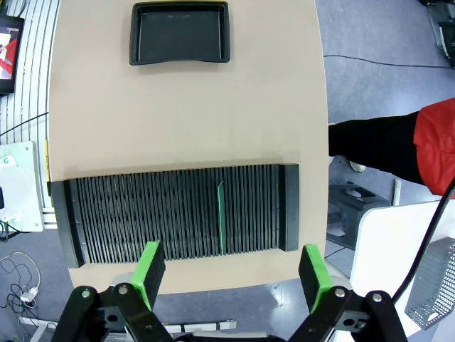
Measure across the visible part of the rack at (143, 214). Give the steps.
Actual size ≈ 17.7 cm
Edge pixels: (179, 170), (185, 259)
Size in the image = √((185 - 179)² + (259 - 170)²) = 89 px
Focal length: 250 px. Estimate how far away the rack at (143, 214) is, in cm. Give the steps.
Distance from the camera = focal length · actual size / size in the image = 250 · 17.7 / 89 = 49.7 cm
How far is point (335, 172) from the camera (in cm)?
150.8
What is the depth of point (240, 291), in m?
1.512
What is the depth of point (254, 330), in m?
1.576
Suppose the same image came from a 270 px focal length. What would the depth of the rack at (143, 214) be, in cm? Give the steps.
Distance from the camera = focal length · actual size / size in the image = 270 · 17.7 / 89 = 53.7 cm
